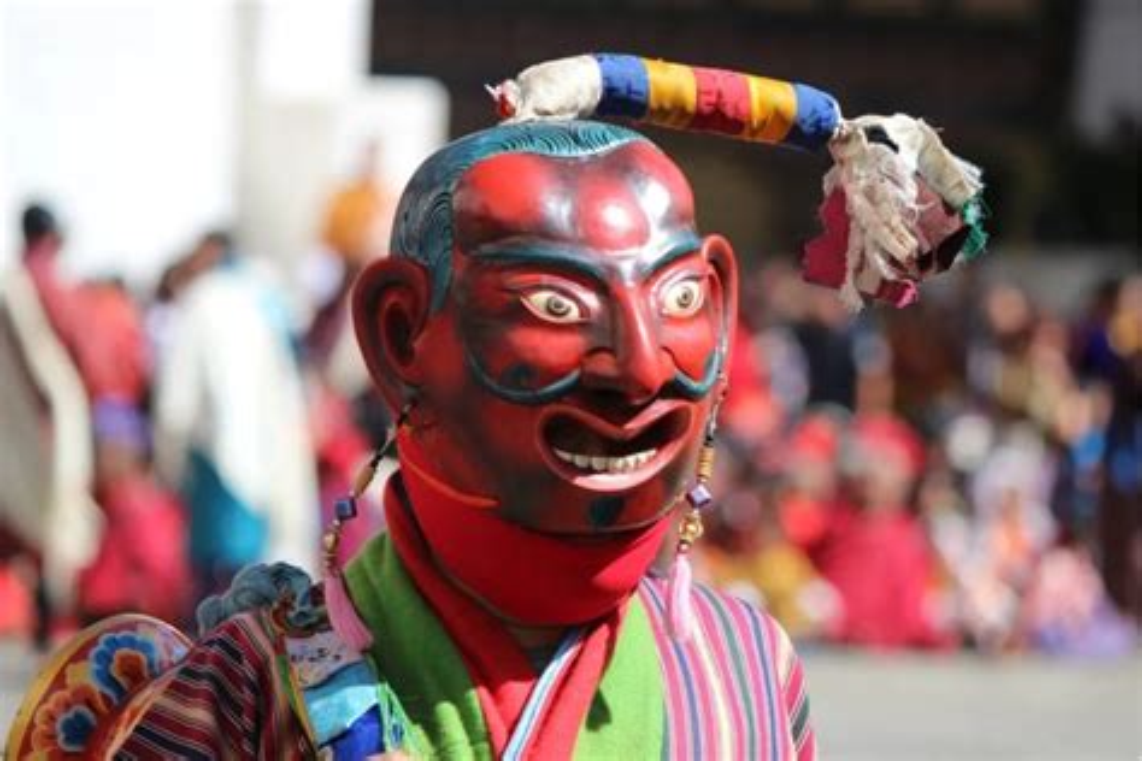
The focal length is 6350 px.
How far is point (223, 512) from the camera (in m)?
19.09
